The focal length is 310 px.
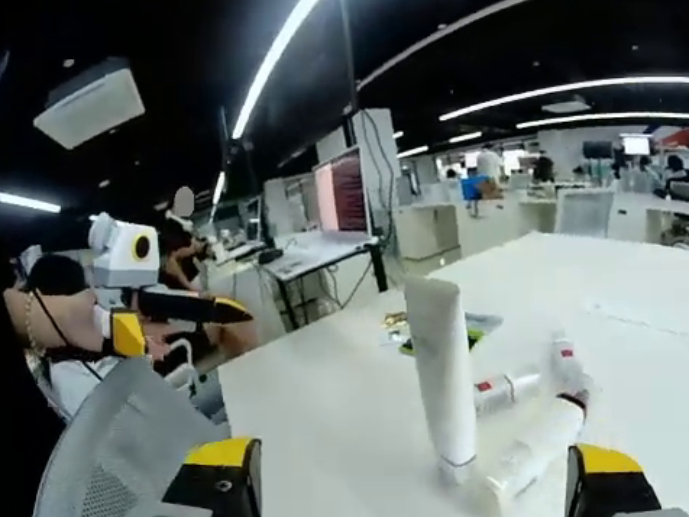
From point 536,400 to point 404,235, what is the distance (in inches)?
153.17

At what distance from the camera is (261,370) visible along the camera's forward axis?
532 mm

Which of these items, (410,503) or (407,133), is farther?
(407,133)

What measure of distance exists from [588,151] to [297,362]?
19.670 ft

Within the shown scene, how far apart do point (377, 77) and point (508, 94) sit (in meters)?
2.295

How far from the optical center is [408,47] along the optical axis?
3007 mm

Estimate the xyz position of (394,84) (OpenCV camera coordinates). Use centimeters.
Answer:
(62.0, -268.0, 410.3)

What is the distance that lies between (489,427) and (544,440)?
3.42 inches

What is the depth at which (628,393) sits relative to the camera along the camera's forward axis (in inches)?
8.05

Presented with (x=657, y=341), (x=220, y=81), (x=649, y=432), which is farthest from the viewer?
(x=220, y=81)

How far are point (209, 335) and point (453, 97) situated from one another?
505.5cm

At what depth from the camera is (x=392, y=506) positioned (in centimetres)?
19.8

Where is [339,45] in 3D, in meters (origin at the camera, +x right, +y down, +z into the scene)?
(-0.036, -0.472, 0.560)

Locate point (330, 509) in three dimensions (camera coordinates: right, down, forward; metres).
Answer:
(-0.024, 0.222, 0.210)

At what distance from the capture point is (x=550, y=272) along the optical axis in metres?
0.613

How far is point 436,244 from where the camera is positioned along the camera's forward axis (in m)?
4.046

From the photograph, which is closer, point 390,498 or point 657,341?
point 390,498

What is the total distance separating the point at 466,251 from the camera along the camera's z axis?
310.1cm

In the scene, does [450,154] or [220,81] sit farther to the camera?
[450,154]

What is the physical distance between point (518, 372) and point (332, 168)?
2.506ft

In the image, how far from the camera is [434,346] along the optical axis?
181 millimetres

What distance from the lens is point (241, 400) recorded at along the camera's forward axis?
0.441m

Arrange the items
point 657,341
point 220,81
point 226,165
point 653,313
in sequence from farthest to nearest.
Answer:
point 220,81, point 226,165, point 653,313, point 657,341
